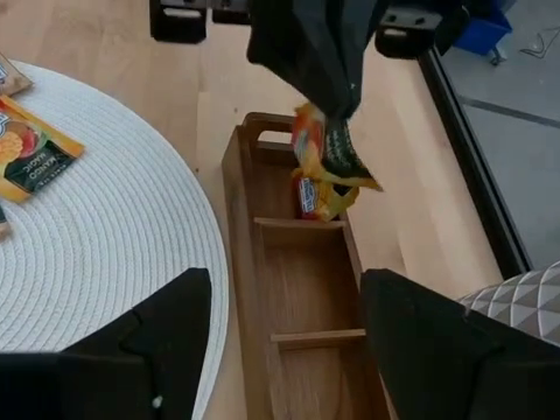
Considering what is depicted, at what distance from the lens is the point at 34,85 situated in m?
0.289

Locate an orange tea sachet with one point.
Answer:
(333, 156)

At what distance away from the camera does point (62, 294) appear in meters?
0.225

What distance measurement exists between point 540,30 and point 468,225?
3.357 metres

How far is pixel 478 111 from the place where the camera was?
2124 mm

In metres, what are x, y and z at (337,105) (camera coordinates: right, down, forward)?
(0.027, -0.050, 0.184)

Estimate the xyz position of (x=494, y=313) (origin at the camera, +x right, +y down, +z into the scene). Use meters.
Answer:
(0.133, 0.064, 0.245)

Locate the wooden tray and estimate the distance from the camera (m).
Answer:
[245,268], 0.253 m

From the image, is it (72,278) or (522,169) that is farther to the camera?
(522,169)

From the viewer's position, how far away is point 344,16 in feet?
0.639

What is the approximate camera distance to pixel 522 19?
2.934m

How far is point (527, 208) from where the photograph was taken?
184.1 centimetres

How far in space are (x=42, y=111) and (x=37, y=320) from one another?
164 millimetres

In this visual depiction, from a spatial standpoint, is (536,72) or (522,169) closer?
(522,169)

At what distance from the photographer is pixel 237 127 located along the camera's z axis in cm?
28.5

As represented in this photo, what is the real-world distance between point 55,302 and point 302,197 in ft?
0.627

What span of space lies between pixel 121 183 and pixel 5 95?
115mm

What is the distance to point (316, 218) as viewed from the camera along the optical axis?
0.955 ft

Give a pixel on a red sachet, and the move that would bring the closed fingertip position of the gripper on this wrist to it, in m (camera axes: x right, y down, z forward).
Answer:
(307,198), offset (0.019, -0.028, 0.194)
